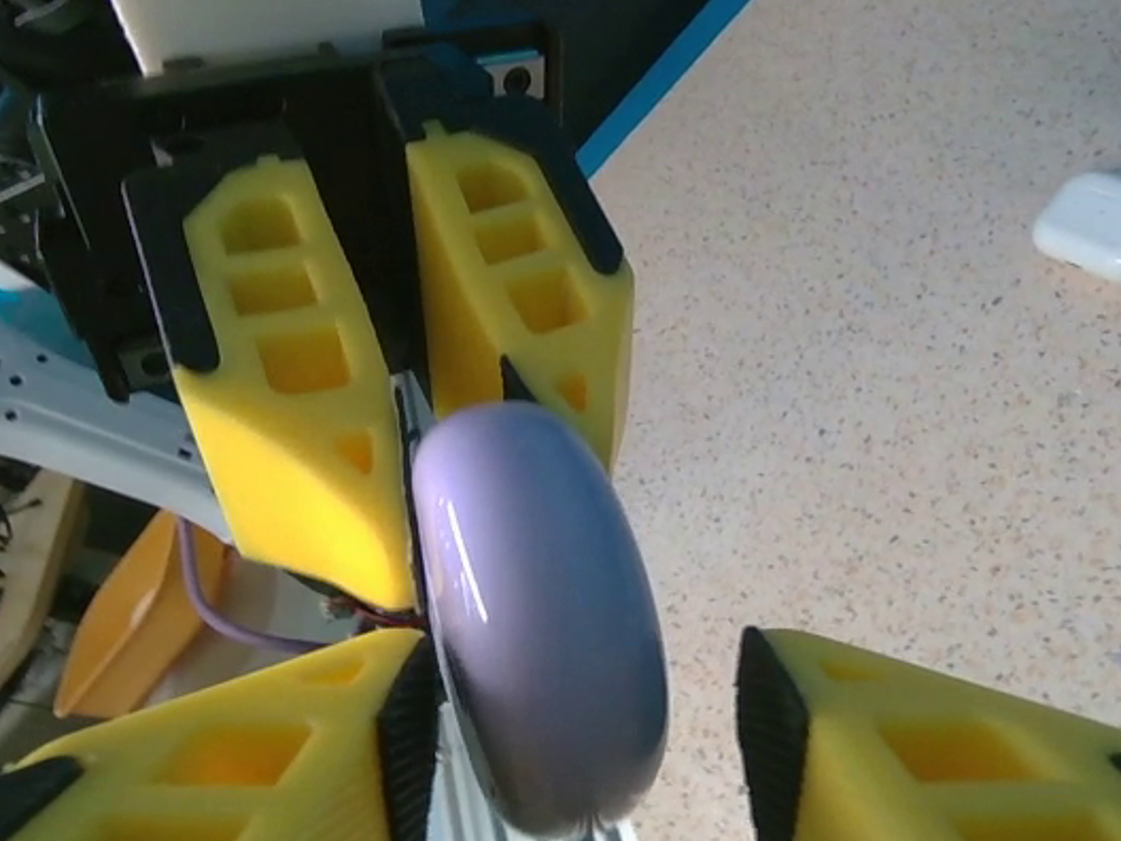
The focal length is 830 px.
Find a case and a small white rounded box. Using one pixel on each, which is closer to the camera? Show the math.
Case: pixel (540, 640), depth ≈ 7.9 cm
Small white rounded box: pixel (1117, 226), depth ≈ 35.0 cm
Depths: 7.9 < 35.0
Closer to the camera: case
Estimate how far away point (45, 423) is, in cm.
45.8
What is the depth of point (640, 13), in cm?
75.0
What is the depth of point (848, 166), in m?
0.513
